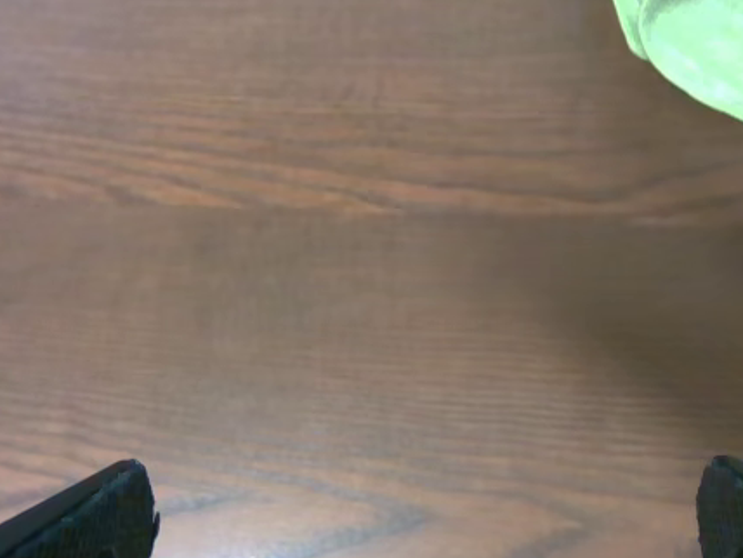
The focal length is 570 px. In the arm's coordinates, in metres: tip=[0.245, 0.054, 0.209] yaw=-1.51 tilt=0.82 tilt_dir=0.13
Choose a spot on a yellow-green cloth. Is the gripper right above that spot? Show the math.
Yellow-green cloth: pixel (731, 39)
Going straight down, the gripper lands at: (449, 522)
Offset right in the image: about 0.186 m
Offset up in the image: about 0.283 m
Image right, in the arm's axes = (cos(yaw), sin(yaw)) = (cos(-1.51), sin(-1.51)) = (0.061, -0.998)
Image up, in the arm's axes = (-sin(yaw), cos(yaw)) = (0.998, 0.061)
Move = offset right * image right + offset up * image up = 0.186 * (0.061, -0.998) + 0.283 * (0.998, 0.061) = (0.294, -0.168) m
Target = tip + move = (0.245, 0.054) + (0.294, -0.168) = (0.539, -0.114) m
Distance to move = sqrt(0.294^2 + (-0.168)^2) = 0.339 m
Lined up (within 0.02 m)? 0.339 >= 0.02, so no
